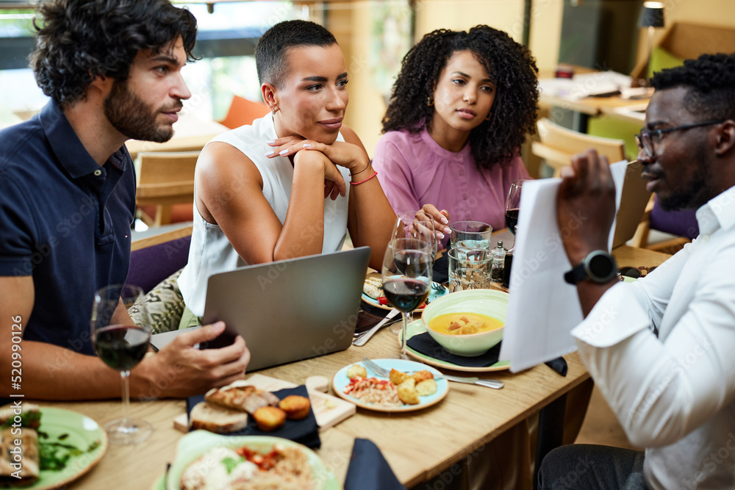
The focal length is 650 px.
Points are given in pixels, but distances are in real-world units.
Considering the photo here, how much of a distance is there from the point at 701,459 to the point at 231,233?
3.75 ft

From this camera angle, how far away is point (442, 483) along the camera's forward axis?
1530 millimetres

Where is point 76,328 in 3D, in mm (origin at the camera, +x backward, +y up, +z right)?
(-1355, -173, -604)

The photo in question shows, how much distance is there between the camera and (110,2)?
124cm

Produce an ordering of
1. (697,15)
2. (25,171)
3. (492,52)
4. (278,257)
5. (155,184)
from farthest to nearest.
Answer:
(697,15) → (155,184) → (492,52) → (278,257) → (25,171)

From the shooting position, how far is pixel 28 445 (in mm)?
938

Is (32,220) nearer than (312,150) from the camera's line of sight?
Yes

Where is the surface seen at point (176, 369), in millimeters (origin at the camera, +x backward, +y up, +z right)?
(-1113, -212, -325)

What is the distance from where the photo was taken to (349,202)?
198 centimetres

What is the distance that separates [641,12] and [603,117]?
1.03 m

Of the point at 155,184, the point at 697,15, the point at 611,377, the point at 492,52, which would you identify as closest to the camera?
the point at 611,377

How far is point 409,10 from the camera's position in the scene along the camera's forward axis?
577cm

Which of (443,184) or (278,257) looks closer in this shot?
(278,257)

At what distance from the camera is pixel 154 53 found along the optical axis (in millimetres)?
1285

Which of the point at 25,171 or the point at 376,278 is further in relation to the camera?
the point at 376,278

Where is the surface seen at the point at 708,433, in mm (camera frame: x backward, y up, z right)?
(-1097, -316, 573)

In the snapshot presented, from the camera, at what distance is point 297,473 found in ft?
2.93

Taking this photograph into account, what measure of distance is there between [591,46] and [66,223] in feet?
17.1

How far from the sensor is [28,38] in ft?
13.0

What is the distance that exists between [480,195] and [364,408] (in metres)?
1.41

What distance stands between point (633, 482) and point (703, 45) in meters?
4.73

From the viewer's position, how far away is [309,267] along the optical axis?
1.18 metres

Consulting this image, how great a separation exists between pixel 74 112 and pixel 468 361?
922 millimetres
